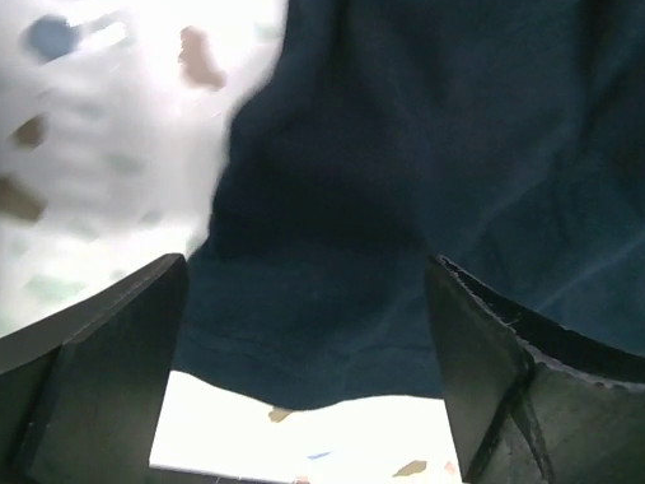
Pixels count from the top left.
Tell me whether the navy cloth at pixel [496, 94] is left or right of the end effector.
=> right
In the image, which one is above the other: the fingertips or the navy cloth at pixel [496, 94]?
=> the navy cloth at pixel [496, 94]
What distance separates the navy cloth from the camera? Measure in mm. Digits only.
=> 154
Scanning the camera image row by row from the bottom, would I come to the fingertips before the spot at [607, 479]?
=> no
